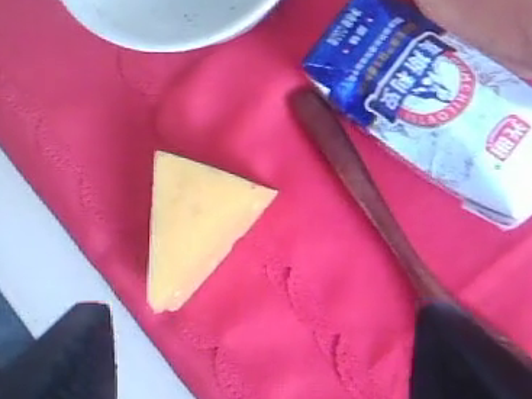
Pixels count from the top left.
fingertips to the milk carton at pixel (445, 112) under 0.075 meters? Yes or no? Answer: no
